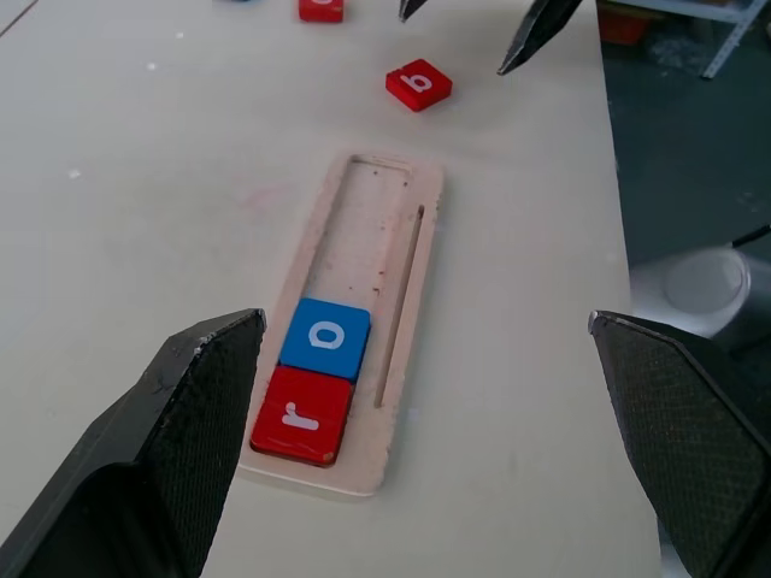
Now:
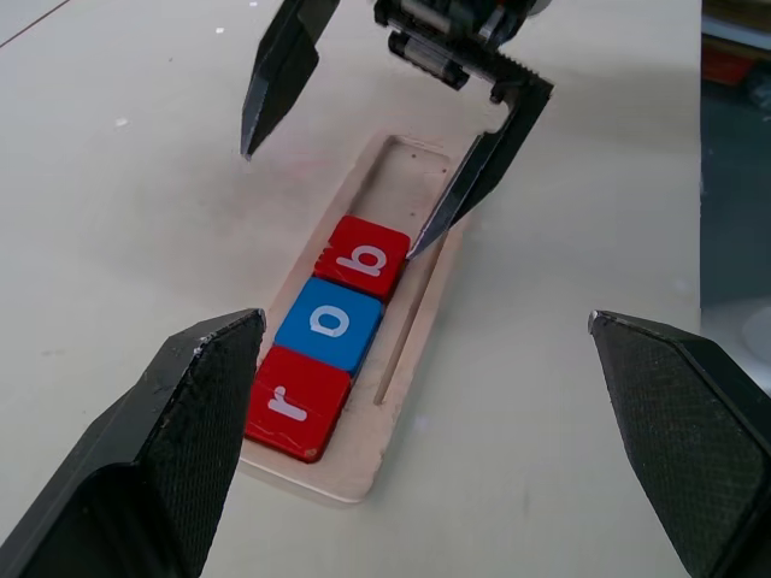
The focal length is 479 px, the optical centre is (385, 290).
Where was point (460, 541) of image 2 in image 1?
[464, 513]
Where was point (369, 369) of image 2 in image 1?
[365, 375]
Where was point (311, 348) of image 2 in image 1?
[313, 362]
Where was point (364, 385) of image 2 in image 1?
[364, 392]
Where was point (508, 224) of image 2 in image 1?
[468, 227]
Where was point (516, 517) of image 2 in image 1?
[507, 485]
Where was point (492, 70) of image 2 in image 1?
moved
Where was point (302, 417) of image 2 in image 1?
[315, 426]
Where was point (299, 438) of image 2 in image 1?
[315, 446]
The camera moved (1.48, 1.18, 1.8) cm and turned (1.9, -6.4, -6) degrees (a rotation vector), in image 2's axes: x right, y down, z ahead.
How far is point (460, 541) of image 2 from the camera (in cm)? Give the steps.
Same point in image 1: (464, 513)
Lens distortion: small
With the camera's turn undone = (464, 513) rotated by (-1.9, 6.4, 6) degrees = (496, 548)
Parallax in x = 496 - 460 = 36 px
Pixels from centre = 496 - 385 = 111 px
Depth = (focal length × move right - pixels from centre × move ahead) / parallax = (479 × 1.48 - 111 × 1.8) / 36 = (708.92 - 199.8) / 36 = 509.12 / 36 = 14.1 cm
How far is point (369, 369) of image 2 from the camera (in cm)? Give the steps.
Same point in image 1: (365, 375)
Lens distortion: small
With the camera's turn undone = (365, 375) rotated by (-1.9, 6.4, 6) degrees = (409, 392)
Parallax in x = 409 - 369 = 40 px
Pixels from centre = 409 - 385 = 24 px
Depth = (focal length × move right - pixels from centre × move ahead) / parallax = (479 × 1.48 - 24 × 1.8) / 40 = (708.92 - 43.2) / 40 = 665.72 / 40 = 16.6 cm
